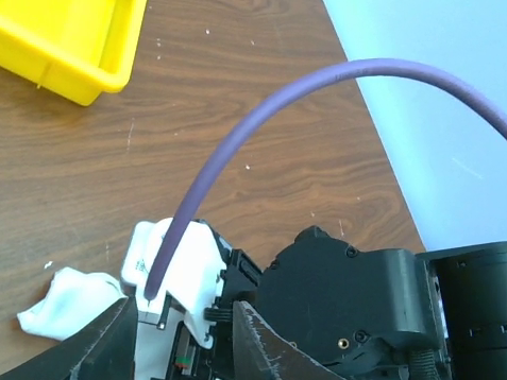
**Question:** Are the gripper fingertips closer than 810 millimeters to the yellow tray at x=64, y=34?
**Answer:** Yes.

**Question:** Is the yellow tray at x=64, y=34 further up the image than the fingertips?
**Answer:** Yes.

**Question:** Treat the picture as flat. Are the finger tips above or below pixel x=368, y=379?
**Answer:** Above.

